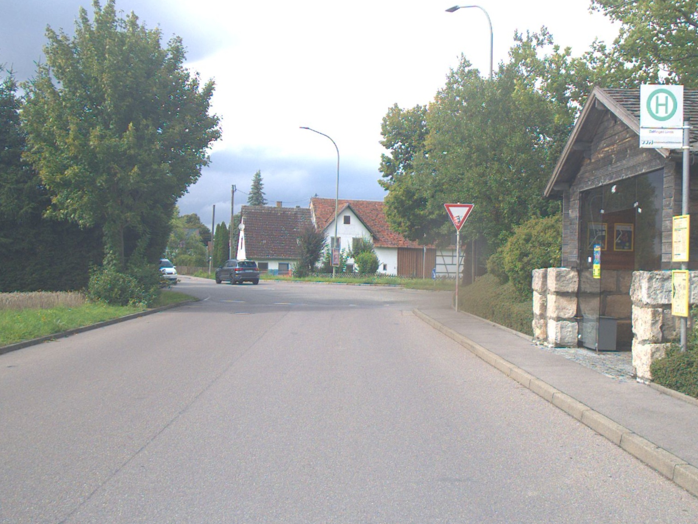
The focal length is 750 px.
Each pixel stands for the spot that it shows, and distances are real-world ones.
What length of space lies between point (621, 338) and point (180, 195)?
16118mm

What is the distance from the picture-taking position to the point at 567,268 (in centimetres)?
1266

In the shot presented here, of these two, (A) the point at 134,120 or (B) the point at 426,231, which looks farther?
(B) the point at 426,231

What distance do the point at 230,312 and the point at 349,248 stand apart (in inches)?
2110

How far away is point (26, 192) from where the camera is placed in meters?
26.9

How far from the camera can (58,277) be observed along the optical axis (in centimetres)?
2782

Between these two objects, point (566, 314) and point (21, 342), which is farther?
point (21, 342)

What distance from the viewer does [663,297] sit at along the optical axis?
8538mm

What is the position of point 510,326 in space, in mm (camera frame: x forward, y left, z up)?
(15944, -3467, -1308)

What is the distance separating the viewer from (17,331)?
14.1 meters

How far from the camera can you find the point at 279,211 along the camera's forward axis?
7897 cm

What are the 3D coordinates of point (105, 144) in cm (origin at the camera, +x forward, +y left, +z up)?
(2269, 732, 336)

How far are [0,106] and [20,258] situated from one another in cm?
541

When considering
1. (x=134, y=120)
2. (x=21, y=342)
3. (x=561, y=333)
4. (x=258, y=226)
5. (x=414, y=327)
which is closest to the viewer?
(x=561, y=333)

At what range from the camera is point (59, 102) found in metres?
24.3

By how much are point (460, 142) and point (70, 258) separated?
15.0m

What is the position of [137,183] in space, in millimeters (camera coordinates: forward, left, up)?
(22798, 6397, 2275)

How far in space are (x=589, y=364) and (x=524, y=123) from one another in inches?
571

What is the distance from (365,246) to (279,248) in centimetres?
1297

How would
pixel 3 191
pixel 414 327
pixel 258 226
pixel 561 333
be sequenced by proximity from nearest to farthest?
1. pixel 561 333
2. pixel 414 327
3. pixel 3 191
4. pixel 258 226

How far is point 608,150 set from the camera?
37.4 feet

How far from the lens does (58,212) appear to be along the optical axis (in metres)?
26.4

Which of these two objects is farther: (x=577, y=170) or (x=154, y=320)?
(x=154, y=320)
